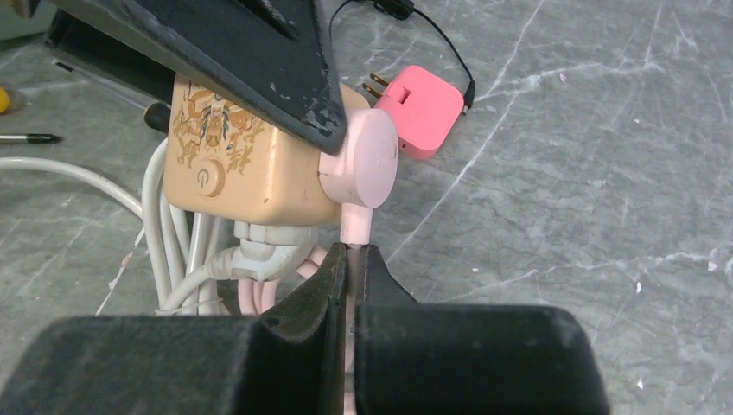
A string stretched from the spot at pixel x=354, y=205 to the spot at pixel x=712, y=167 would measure 0.369 metres.
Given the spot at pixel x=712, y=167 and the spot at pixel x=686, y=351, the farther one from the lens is the spot at pixel x=712, y=167.
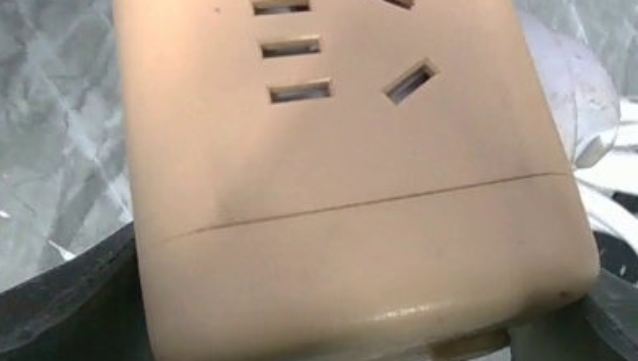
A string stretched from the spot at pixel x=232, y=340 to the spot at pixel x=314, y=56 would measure 0.035 metres.
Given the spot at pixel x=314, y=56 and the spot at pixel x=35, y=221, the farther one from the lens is the spot at pixel x=35, y=221.
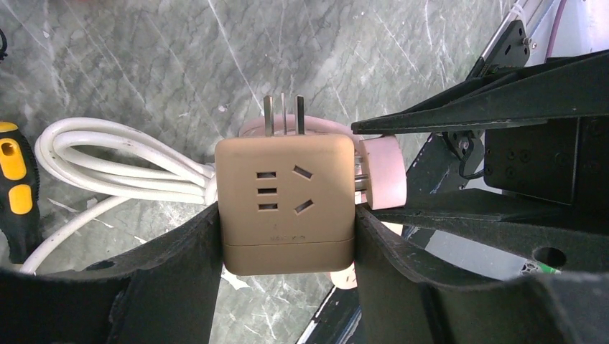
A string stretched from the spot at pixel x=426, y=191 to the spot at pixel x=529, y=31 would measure 0.289 metres.
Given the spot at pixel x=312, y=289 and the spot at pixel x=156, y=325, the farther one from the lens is the spot at pixel x=312, y=289.
